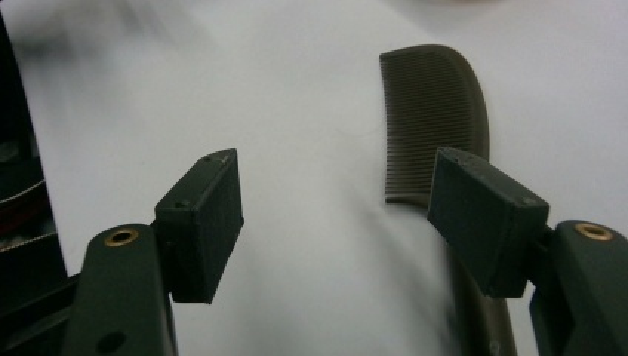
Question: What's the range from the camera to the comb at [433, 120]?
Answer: About 17.3 centimetres.

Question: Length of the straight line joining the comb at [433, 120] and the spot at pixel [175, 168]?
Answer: About 16.0 centimetres.

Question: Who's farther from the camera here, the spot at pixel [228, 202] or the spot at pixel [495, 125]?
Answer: The spot at pixel [495, 125].

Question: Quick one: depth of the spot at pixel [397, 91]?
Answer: About 19.1 centimetres.

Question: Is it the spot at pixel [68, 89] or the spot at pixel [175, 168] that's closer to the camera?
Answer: The spot at pixel [175, 168].

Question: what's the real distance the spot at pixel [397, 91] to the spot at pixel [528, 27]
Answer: About 8.8 centimetres.

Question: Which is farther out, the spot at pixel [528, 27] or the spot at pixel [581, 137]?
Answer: The spot at pixel [528, 27].

